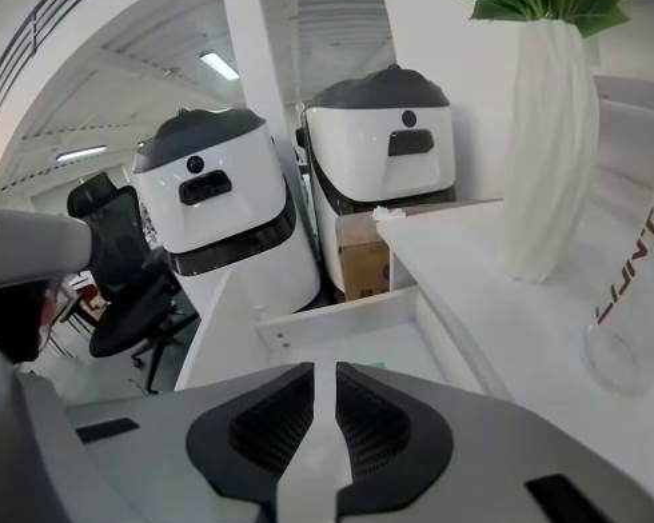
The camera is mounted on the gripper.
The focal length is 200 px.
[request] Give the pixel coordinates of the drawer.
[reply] (346, 319)
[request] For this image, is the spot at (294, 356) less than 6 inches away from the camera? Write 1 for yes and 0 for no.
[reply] 0
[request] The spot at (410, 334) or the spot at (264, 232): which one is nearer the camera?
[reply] The spot at (410, 334)
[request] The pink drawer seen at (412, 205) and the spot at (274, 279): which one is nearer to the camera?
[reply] I can't find the pink drawer in this picture.
